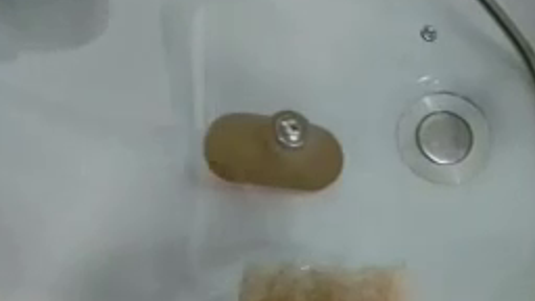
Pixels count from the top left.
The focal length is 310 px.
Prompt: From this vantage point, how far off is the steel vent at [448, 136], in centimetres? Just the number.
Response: 18.3

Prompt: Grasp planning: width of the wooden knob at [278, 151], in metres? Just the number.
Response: 0.036

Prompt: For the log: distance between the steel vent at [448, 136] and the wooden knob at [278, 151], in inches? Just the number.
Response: 4.6

